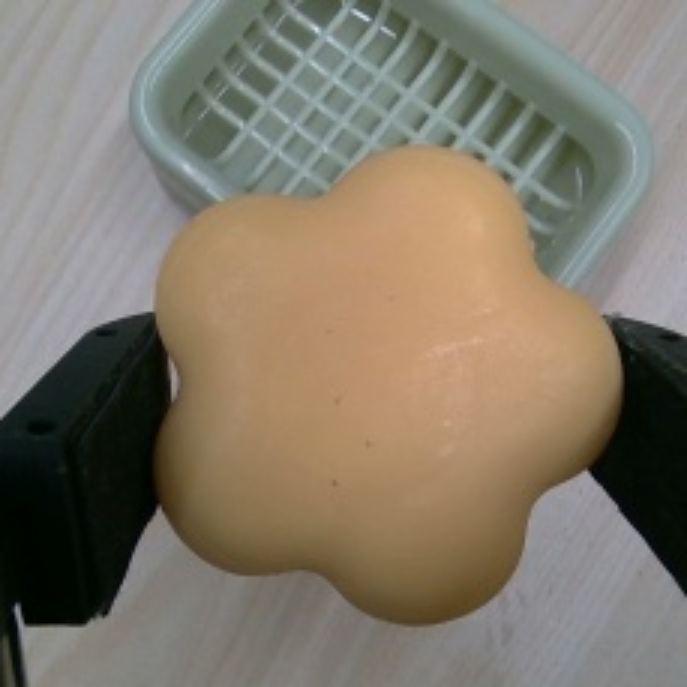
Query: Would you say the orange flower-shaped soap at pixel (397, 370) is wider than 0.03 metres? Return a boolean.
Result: true
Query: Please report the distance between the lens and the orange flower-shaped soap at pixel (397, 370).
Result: approx. 81 millimetres
